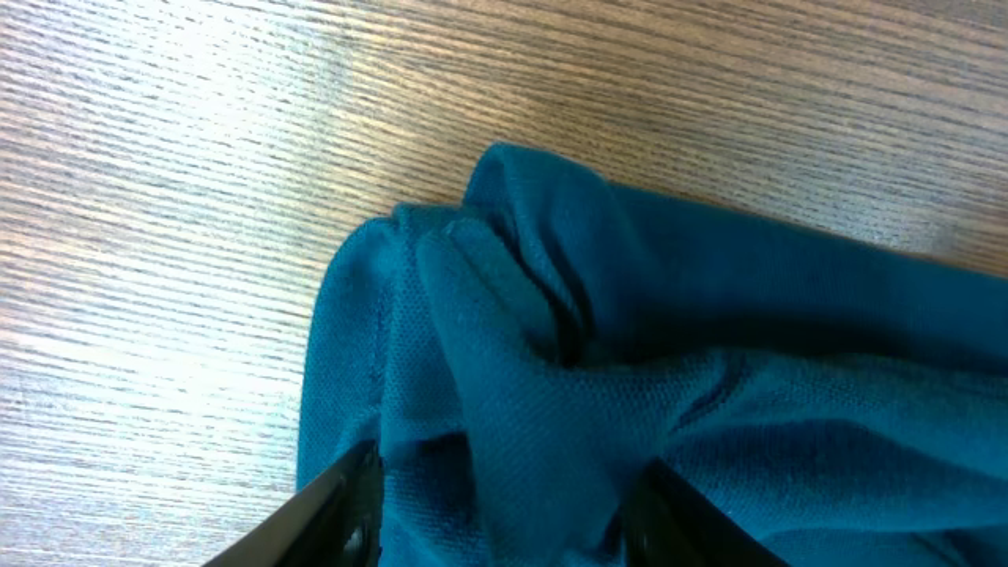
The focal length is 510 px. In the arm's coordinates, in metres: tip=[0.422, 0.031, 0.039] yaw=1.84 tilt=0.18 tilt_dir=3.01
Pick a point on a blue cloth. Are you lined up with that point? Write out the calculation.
Blue cloth: pixel (575, 328)
Spot straight below the gripper: (488, 353)
Error right in the picture ≈ 0.020 m
Error up in the picture ≈ 0.015 m
Picture right, in the arm's axes = (cos(yaw), sin(yaw)) = (cos(1.84), sin(1.84)) = (-0.266, 0.964)
Picture up, in the arm's axes = (-sin(yaw), cos(yaw)) = (-0.964, -0.266)
Move = error right × picture right + error up × picture up = 0.020 × (-0.266, 0.964) + 0.015 × (-0.964, -0.266) = (-0.020, 0.015) m
Goal = tip + move = (0.422, 0.031) + (-0.020, 0.015) = (0.402, 0.046) m
Distance to move = √((-0.020)² + 0.015²) = 0.025 m
Lined up (within 0.02 m)? 0.025 ≥ 0.02, so no
